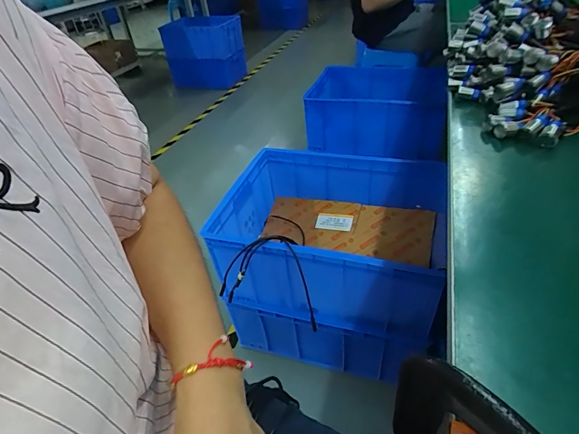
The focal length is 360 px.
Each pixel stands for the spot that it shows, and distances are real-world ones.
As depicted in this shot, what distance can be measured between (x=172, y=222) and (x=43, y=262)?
175 mm

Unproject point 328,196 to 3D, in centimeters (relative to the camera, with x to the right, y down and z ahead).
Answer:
(11.8, -6.4, 111.4)

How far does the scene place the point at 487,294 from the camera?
686 millimetres

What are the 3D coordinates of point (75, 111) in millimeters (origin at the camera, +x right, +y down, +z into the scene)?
(-136, -67, 229)

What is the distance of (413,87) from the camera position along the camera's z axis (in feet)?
4.584

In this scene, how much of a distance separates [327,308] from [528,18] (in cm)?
65.4

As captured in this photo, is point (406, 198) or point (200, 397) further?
point (406, 198)

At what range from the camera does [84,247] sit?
0.203 m

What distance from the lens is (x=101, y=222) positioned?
0.720ft

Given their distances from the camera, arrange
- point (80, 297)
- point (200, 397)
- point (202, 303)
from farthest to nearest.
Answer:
point (202, 303), point (200, 397), point (80, 297)

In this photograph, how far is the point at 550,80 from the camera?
1.647 ft

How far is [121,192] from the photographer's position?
271 mm

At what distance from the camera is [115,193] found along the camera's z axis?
26.7 cm

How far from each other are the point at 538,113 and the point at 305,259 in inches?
18.40

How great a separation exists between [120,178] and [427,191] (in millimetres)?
849

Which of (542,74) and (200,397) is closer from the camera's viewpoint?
(200,397)

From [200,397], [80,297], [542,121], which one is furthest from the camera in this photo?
[542,121]

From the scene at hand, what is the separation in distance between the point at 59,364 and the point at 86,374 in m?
0.016

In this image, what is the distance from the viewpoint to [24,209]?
0.169 metres

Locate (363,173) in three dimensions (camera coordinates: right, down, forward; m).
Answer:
(0.209, -0.125, 1.027)

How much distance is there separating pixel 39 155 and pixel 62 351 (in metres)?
0.098

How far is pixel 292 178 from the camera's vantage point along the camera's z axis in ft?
3.647

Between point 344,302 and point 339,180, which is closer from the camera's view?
point 344,302
